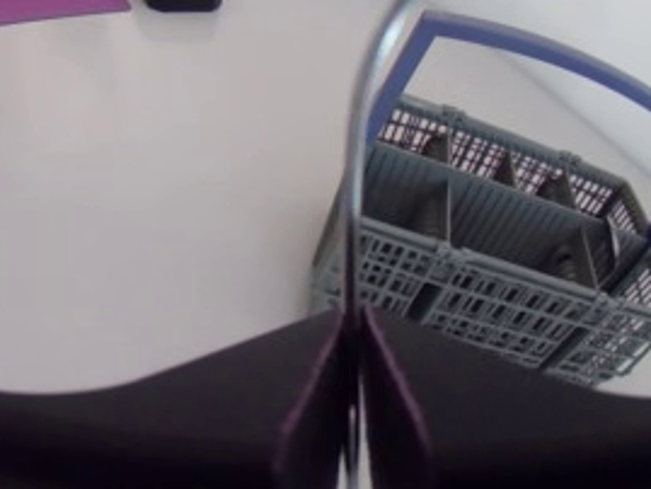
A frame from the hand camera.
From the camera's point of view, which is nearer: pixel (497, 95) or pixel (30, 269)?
Pixel (30, 269) is nearer.

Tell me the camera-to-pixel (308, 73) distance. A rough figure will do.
Approximately 0.61 metres.

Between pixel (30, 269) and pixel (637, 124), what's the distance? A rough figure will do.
Looks like 0.76 metres.

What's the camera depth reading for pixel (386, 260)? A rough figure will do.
Around 0.29 metres.

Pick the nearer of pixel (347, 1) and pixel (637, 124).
It's pixel (637, 124).

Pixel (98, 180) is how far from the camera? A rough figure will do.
0.41 metres.

